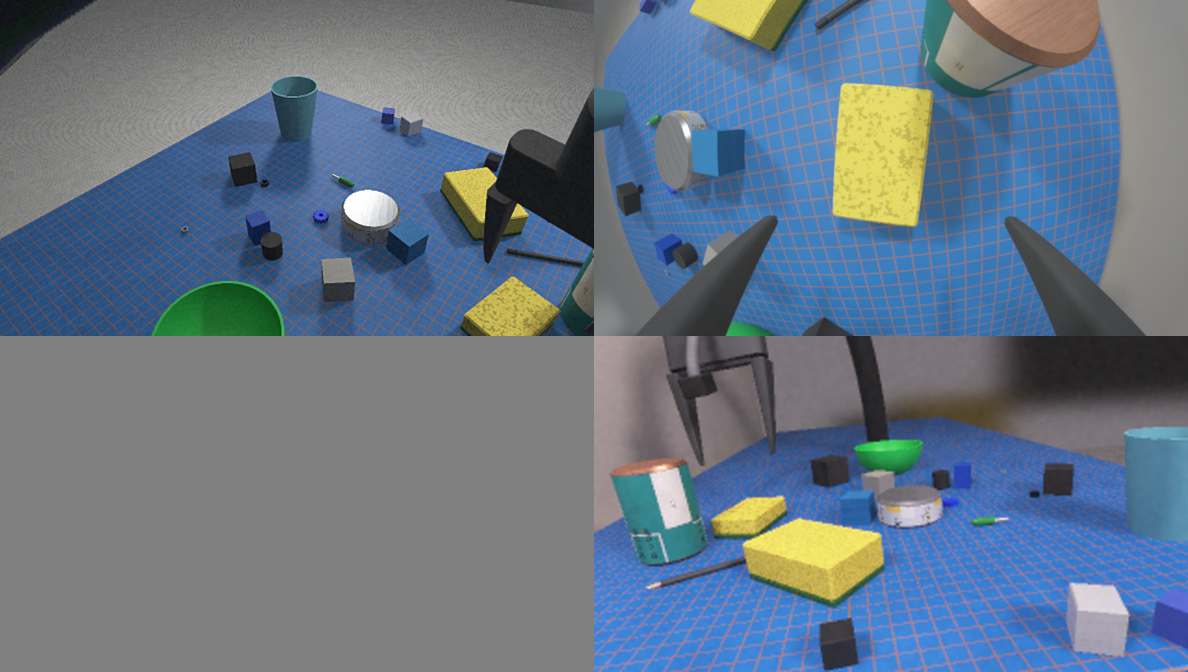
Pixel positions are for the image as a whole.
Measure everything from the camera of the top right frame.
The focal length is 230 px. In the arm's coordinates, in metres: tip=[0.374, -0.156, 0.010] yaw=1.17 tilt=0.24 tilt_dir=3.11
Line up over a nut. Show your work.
Nut: at (640, 188)
Where the gripper would land: (898, 185)
Offset right in the picture: about -0.409 m
Offset up in the picture: about -0.037 m
Picture right, in the arm's axes = (cos(yaw), sin(yaw)) = (cos(1.17), sin(1.17)) = (0.390, 0.921)
Picture up, in the arm's axes = (-sin(yaw), cos(yaw)) = (-0.921, 0.390)
Move = offset right * picture right + offset up * picture up = -0.409 * (0.390, 0.921) + (-0.037) * (-0.921, 0.390) = (-0.125, -0.391) m
Goal = tip + move = (0.374, -0.156) + (-0.125, -0.391) = (0.249, -0.547) m
Distance to move = sqrt((-0.125)^2 + (-0.391)^2) = 0.410 m
Lined up before moving (within 0.02 m)? 0.410 >= 0.02, so no
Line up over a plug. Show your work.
Plug: at (654, 120)
Where the gripper would land: (898, 185)
Offset right in the picture: about -0.317 m
Offset up in the picture: about 0.063 m
Picture right, in the arm's axes = (cos(yaw), sin(yaw)) = (cos(1.17), sin(1.17)) = (0.390, 0.921)
Picture up, in the arm's axes = (-sin(yaw), cos(yaw)) = (-0.921, 0.390)
Move = offset right * picture right + offset up * picture up = -0.317 * (0.390, 0.921) + 0.063 * (-0.921, 0.390) = (-0.182, -0.267) m
Goal = tip + move = (0.374, -0.156) + (-0.182, -0.267) = (0.192, -0.423) m
Distance to move = sqrt((-0.182)^2 + (-0.267)^2) = 0.323 m
Lined up before moving (within 0.02 m)? 0.323 >= 0.02, so no
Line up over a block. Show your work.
Block: at (666, 248)
Where the gripper would land: (898, 185)
Offset right in the picture: about -0.307 m
Offset up in the picture: about -0.106 m
Picture right, in the arm's axes = (cos(yaw), sin(yaw)) = (cos(1.17), sin(1.17)) = (0.390, 0.921)
Picture up, in the arm's axes = (-sin(yaw), cos(yaw)) = (-0.921, 0.390)
Move = offset right * picture right + offset up * picture up = -0.307 * (0.390, 0.921) + (-0.106) * (-0.921, 0.390) = (-0.022, -0.324) m
Goal = tip + move = (0.374, -0.156) + (-0.022, -0.324) = (0.352, -0.480) m
Distance to move = sqrt((-0.022)^2 + (-0.324)^2) = 0.325 m
Lined up before moving (within 0.02 m)? 0.325 >= 0.02, so no
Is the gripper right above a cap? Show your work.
Cap: at (685, 255)
Where the gripper would land: (898, 185)
Offset right in the picture: about -0.272 m
Offset up in the picture: about -0.113 m
Picture right, in the arm's axes = (cos(yaw), sin(yaw)) = (cos(1.17), sin(1.17)) = (0.390, 0.921)
Picture up, in the arm's axes = (-sin(yaw), cos(yaw)) = (-0.921, 0.390)
Move = offset right * picture right + offset up * picture up = -0.272 * (0.390, 0.921) + (-0.113) * (-0.921, 0.390) = (-0.002, -0.295) m
Goal = tip + move = (0.374, -0.156) + (-0.002, -0.295) = (0.372, -0.451) m
Distance to move = sqrt((-0.002)^2 + (-0.295)^2) = 0.295 m
Lined up (within 0.02 m)? 0.295 >= 0.02, so no
